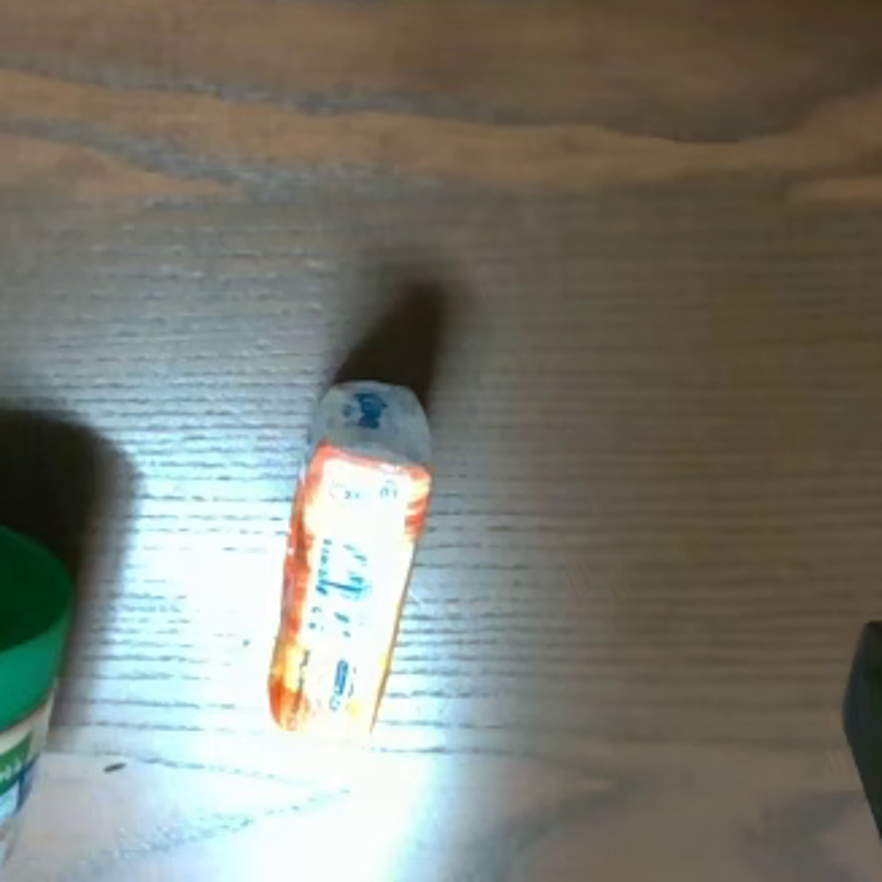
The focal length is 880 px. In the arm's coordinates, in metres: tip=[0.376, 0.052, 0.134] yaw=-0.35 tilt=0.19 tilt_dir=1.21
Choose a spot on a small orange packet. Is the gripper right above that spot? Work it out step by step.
Small orange packet: pixel (360, 508)
Where the gripper would land: (386, 450)
Offset right in the image ≈ -0.005 m
Offset up in the image ≈ -0.012 m
Image right, in the arm's axes = (cos(yaw), sin(yaw)) = (cos(-0.35), sin(-0.35)) = (0.939, -0.343)
Image up, in the arm's axes = (-sin(yaw), cos(yaw)) = (0.343, 0.939)
Move = offset right * image right + offset up * image up = -0.005 * (0.939, -0.343) + (-0.012) * (0.343, 0.939) = (-0.009, -0.010) m
New position = tip + move = (0.376, 0.052) + (-0.009, -0.010) = (0.367, 0.042) m
Distance to move = sqrt((-0.009)^2 + (-0.010)^2) = 0.013 m
Lined up (within 0.02 m)? 0.013 < 0.02, so yes
